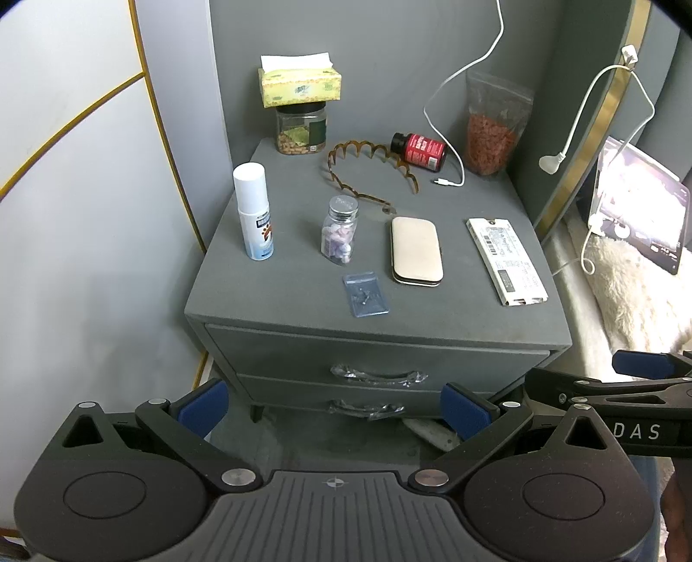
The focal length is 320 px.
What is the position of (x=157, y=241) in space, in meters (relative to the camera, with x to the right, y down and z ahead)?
(-0.272, -0.112, 0.467)

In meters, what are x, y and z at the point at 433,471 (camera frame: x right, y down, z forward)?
(0.022, 0.035, 0.063)

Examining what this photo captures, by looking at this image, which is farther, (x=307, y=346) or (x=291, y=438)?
(x=291, y=438)

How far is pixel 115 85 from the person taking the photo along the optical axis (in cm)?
26.9

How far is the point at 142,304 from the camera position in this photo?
0.452 meters

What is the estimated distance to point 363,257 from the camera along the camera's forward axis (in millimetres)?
398

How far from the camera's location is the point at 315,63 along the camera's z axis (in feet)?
1.390

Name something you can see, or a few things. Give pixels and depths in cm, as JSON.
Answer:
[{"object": "beige case", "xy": [415, 251], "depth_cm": 39.0}]

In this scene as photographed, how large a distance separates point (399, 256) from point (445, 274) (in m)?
0.063

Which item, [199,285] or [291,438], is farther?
[291,438]

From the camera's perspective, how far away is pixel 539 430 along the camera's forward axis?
0.081m

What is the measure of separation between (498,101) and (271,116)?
411 mm

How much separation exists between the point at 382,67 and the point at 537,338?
1.599ft

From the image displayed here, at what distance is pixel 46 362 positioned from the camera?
0.838 feet

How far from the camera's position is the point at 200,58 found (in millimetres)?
411

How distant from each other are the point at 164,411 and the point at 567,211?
0.634 metres

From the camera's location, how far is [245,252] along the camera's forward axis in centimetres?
39.5

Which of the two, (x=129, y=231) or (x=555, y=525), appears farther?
(x=129, y=231)
